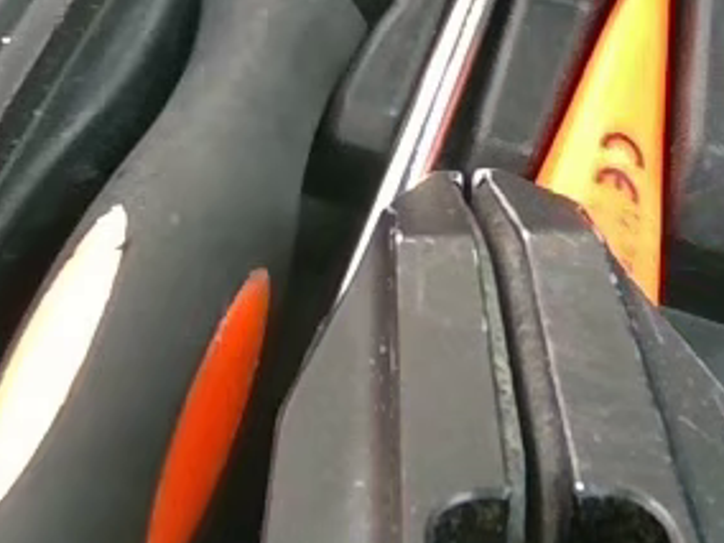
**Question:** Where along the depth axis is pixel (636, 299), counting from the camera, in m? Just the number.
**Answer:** 0.073

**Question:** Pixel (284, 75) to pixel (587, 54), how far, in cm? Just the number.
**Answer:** 3.8

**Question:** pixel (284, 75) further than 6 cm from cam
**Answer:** yes

